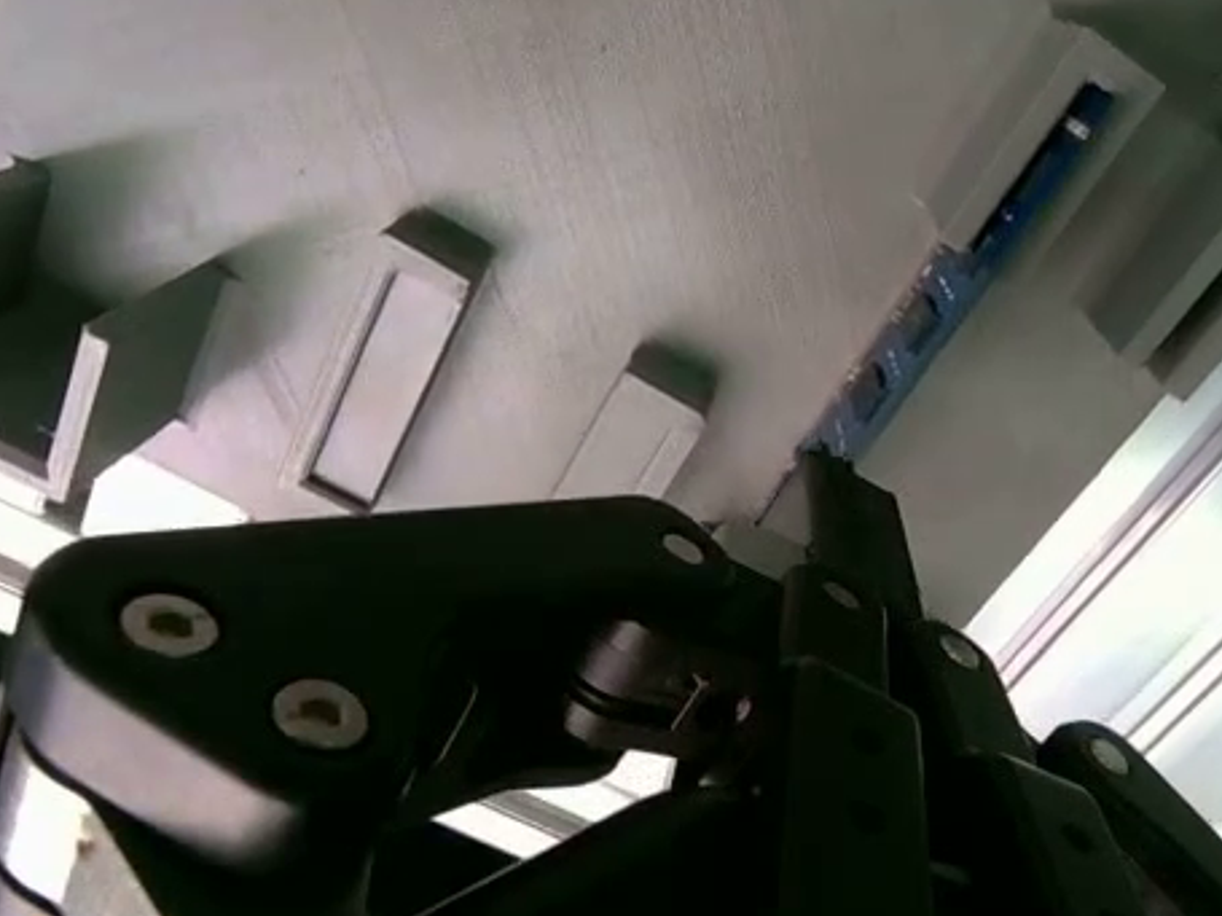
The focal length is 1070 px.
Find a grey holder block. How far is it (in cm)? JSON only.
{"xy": [420, 291], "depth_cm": 18.5}
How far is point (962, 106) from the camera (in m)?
0.18
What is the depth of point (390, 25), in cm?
17.2
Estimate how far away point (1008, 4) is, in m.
0.17
